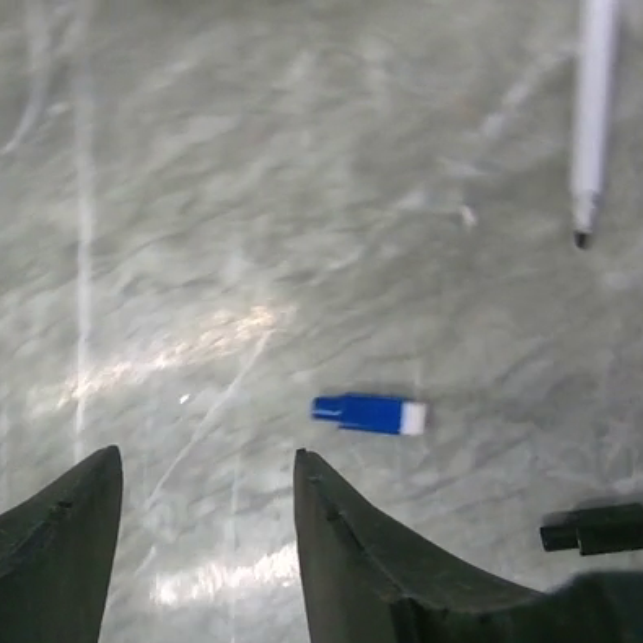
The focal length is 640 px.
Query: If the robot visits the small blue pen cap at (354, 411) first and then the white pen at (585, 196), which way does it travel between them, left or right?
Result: right
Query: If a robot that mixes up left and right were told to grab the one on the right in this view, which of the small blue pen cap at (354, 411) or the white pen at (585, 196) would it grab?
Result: the small blue pen cap
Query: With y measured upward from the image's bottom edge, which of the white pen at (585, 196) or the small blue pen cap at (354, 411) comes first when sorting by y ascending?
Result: the small blue pen cap
